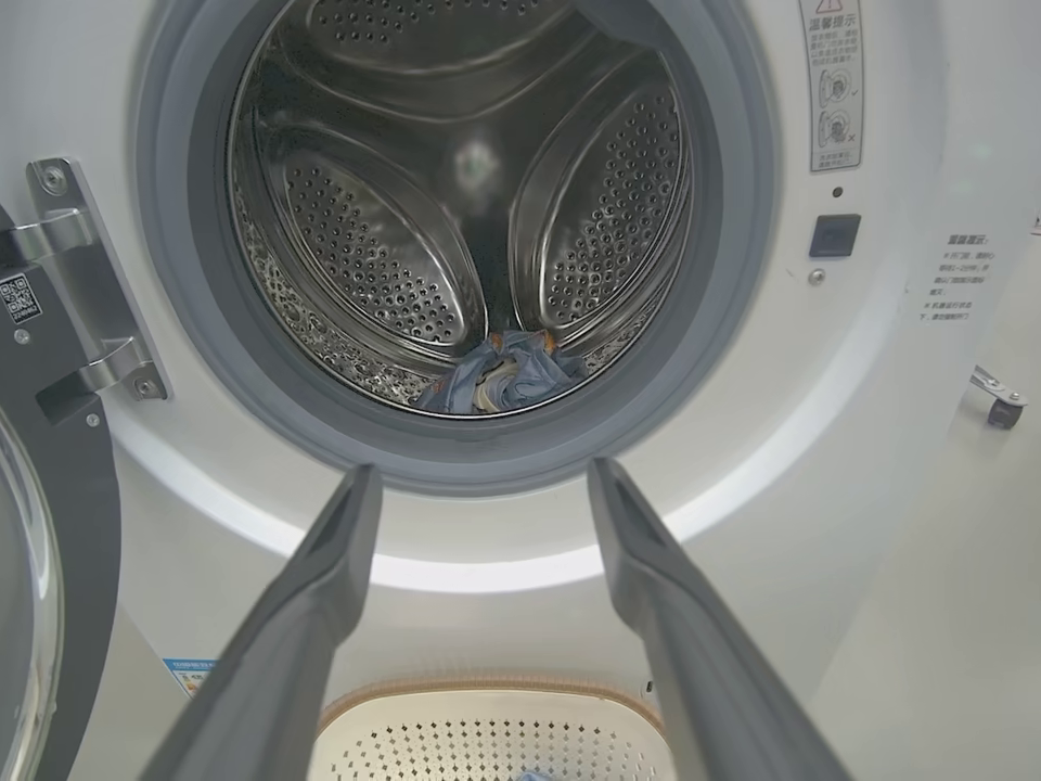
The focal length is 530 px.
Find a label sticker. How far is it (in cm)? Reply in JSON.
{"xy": [836, 115], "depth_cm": 24.8}
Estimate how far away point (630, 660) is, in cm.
44.9
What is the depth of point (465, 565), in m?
0.41
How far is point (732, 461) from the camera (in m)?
0.36
